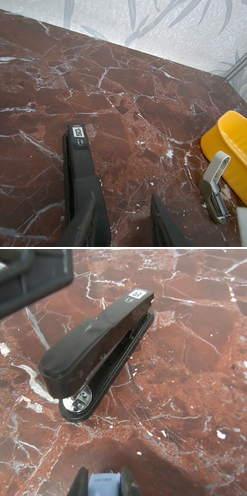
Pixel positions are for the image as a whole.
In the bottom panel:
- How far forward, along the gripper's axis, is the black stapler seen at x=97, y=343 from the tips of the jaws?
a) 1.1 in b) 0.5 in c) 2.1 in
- c
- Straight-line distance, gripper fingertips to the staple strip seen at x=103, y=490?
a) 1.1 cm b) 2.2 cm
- a
